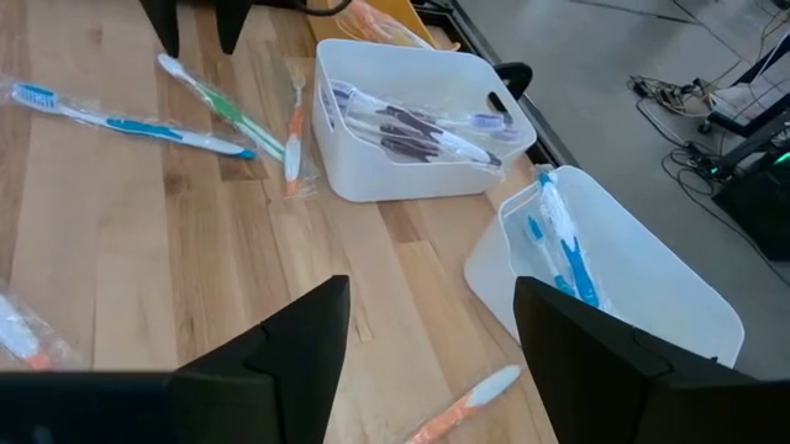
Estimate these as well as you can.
Relative to where the hand is now, is the orange-and-white toothbrush @ column 495, row 384 left or right?
Answer: Right
quick check: the blue-and-white toothbrush @ column 31, row 94 left or right of the tool tip
Answer: Left
How far must the jaws travel forward to reach the level of the blue-and-white toothbrush @ column 31, row 94? Report lengths in m.
Answer: About 0.235 m
